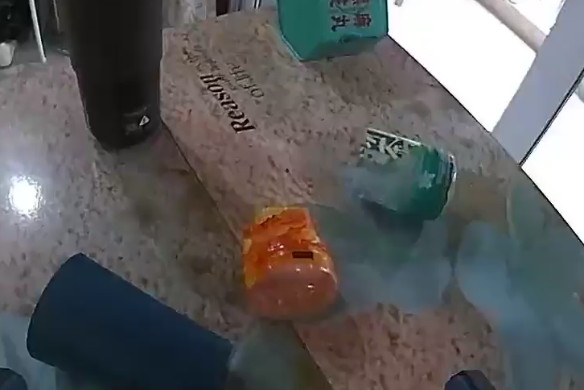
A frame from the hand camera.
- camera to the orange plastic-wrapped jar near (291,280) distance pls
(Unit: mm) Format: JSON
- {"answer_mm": 327}
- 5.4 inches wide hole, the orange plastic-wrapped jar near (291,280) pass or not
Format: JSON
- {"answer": true}
